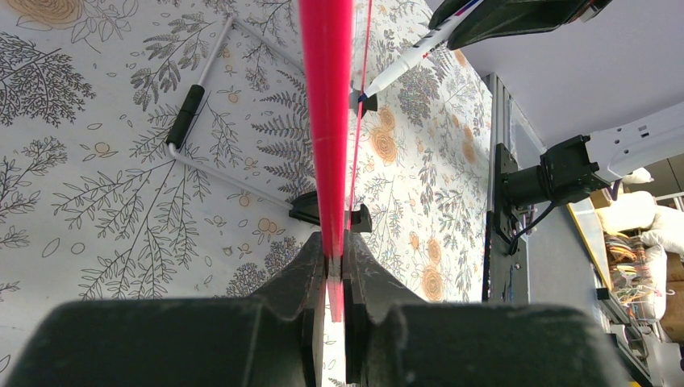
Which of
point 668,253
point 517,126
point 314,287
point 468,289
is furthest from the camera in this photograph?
point 668,253

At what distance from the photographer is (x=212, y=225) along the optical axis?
243mm

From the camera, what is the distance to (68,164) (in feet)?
0.641

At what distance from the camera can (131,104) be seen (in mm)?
228

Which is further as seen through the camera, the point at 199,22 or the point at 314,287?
the point at 199,22

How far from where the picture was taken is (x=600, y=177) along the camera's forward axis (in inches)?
19.17

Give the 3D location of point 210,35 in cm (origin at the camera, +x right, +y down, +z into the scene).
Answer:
(-11.0, -13.4, 28.5)

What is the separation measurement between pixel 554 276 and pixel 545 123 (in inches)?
15.54

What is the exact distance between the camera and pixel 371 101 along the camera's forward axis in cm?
41.0

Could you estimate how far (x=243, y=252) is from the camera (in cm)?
25.3

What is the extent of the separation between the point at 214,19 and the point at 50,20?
0.117m

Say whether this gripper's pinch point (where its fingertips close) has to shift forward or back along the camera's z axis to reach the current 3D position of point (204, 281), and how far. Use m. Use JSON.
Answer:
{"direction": "forward", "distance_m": 0.080}

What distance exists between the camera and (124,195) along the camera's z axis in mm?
211

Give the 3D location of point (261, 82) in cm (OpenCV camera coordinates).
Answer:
(-7.3, -10.2, 30.9)

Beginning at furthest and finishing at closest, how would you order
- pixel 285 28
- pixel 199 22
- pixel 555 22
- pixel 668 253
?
pixel 668 253 → pixel 285 28 → pixel 199 22 → pixel 555 22

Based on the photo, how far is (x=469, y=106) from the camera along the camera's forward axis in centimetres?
62.3

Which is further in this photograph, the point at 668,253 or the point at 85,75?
the point at 668,253

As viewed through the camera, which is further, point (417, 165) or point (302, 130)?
point (417, 165)

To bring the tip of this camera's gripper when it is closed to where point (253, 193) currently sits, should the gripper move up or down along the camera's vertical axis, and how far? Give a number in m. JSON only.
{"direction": "up", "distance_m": 0.022}

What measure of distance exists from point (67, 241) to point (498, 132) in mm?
692

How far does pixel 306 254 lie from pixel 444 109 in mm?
501

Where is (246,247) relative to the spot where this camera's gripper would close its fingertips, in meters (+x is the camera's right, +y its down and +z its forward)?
(-0.070, 0.018, 0.107)

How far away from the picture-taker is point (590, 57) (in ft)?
2.312

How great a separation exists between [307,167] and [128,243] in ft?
0.522

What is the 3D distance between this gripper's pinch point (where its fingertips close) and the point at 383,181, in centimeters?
25.0

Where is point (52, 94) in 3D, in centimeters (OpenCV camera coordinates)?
(-17.0, -6.0, 20.0)
